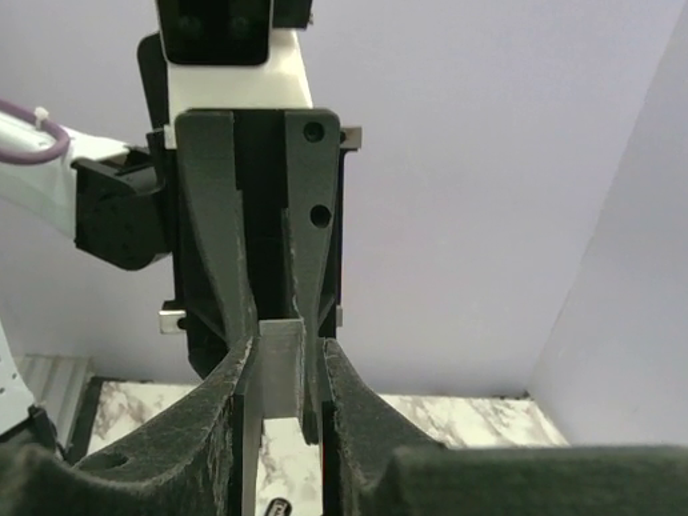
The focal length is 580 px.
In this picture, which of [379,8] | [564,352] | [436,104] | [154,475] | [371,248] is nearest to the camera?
[154,475]

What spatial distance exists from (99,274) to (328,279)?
661 millimetres

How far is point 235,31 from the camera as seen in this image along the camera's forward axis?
0.220 m

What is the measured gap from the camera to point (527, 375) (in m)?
1.042

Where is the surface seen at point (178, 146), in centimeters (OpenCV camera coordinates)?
(-6.2, -4.1, 21.2)

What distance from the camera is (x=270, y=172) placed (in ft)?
0.749

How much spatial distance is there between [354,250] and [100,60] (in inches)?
16.40

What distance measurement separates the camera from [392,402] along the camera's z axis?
3.022 ft

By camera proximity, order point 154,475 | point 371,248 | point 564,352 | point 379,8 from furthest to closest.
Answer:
point 564,352
point 371,248
point 379,8
point 154,475

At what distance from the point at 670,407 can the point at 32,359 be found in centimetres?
87.6

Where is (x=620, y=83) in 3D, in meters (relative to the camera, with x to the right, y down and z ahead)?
(0.382, -0.241, 0.825)

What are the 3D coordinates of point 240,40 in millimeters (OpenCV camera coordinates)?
(-40, -84, 224)

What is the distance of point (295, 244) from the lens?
0.677 feet

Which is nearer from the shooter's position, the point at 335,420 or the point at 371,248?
the point at 335,420

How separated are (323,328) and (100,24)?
1.929ft

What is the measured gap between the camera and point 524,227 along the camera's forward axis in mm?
900

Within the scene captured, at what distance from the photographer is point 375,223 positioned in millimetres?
843

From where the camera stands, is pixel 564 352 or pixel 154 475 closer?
pixel 154 475

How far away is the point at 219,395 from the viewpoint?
0.325 ft

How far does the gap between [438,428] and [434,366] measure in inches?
5.08

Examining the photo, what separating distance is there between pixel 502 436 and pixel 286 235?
0.791 metres

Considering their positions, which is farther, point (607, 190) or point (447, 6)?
point (607, 190)

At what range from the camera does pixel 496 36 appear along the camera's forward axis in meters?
0.760
